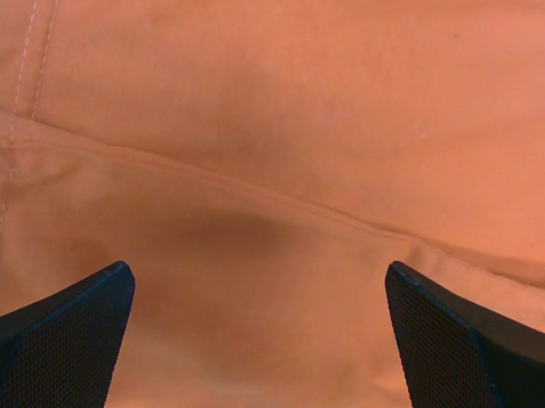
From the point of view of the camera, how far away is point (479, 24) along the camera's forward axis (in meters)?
0.191

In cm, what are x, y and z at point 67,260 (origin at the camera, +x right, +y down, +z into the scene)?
(-7.7, 2.1, 16.8)

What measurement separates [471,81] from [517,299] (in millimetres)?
114

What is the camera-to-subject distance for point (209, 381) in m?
0.192

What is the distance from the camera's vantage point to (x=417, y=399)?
0.385ft

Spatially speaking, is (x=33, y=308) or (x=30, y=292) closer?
(x=33, y=308)

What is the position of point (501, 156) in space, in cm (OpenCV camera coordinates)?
(10.7, -2.2, 20.7)

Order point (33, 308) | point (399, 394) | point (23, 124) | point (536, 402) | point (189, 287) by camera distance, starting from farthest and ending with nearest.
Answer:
point (399, 394) > point (189, 287) > point (23, 124) > point (33, 308) > point (536, 402)

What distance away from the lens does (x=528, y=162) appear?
212 mm

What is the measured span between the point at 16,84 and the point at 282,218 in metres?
0.108

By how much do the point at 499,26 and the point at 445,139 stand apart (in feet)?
0.176

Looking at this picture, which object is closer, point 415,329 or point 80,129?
point 415,329

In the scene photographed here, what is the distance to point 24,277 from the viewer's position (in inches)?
6.49

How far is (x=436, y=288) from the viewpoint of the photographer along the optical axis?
4.54 inches

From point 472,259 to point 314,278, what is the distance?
3.21 inches

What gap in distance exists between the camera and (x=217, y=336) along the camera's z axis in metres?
0.189

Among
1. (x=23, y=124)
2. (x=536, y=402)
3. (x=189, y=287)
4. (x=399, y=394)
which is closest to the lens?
(x=536, y=402)

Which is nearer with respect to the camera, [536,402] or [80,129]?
[536,402]

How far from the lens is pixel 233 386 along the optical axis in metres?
0.196

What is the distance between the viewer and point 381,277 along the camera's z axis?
0.204 m

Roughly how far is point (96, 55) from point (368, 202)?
0.121 meters

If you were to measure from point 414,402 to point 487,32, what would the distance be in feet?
0.517

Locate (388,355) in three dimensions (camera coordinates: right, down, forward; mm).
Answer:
(56, 73, 213)
